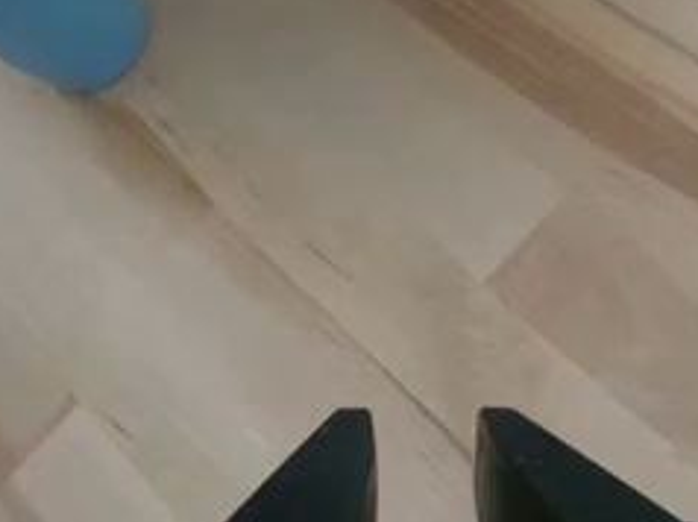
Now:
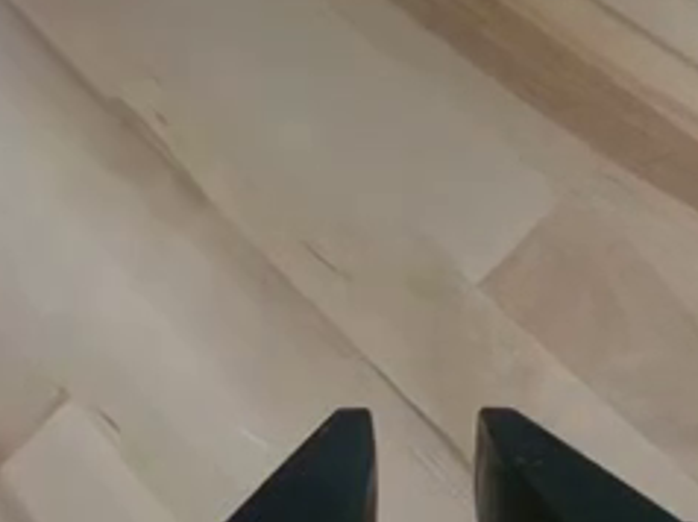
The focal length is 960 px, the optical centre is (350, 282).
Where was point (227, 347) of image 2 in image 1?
[233, 350]
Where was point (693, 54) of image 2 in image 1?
[693, 46]
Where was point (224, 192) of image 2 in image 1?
[227, 194]
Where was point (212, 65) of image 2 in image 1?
[213, 69]
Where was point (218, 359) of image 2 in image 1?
[225, 361]
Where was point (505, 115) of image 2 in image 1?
[507, 112]
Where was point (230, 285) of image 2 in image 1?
[235, 288]
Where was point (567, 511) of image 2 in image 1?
on the gripper
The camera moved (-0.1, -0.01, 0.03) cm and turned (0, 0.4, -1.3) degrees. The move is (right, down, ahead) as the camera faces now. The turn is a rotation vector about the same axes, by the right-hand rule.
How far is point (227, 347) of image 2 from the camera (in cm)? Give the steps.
Same point in image 1: (233, 350)
Lens distortion: small
With the camera's turn undone = (233, 350) rotated by (0, -0.4, 1.3) degrees = (225, 347)
Disparity in x = 225 - 227 = -2 px, too small to triangulate
Depth ≈ 36.7 cm
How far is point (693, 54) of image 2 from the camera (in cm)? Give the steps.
Same point in image 1: (693, 46)
Lens distortion: small
With the camera's turn undone = (693, 46) rotated by (0, -0.4, 1.3) degrees = (691, 54)
Disparity in x = 691 - 693 = -2 px, too small to triangulate
Depth ≈ 35.9 cm
